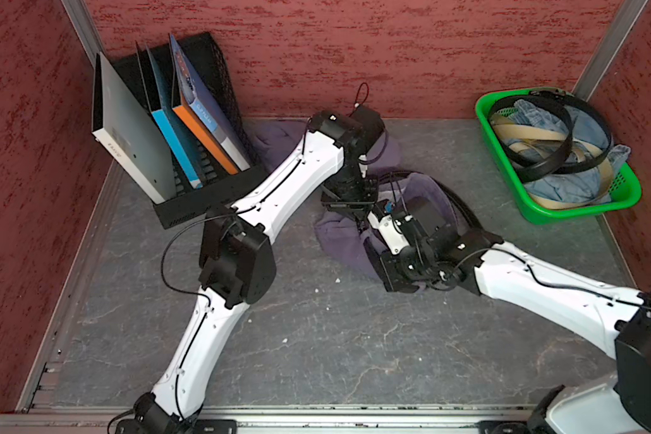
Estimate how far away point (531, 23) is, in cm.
104.1
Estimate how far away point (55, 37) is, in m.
0.94
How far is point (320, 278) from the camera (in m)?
0.95
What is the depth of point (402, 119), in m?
1.24
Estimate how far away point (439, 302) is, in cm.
91.9
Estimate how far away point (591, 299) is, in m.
0.49
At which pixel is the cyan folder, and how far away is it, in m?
(160, 104), 0.831 m
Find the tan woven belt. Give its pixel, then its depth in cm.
(505, 125), 114.3 cm
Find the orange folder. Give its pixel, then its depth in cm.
(196, 131), 89.4 cm
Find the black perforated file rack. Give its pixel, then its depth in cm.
(199, 140), 91.4 cm
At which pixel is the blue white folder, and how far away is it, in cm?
(212, 103), 112.7 cm
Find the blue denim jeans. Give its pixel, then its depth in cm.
(577, 139), 103.3 cm
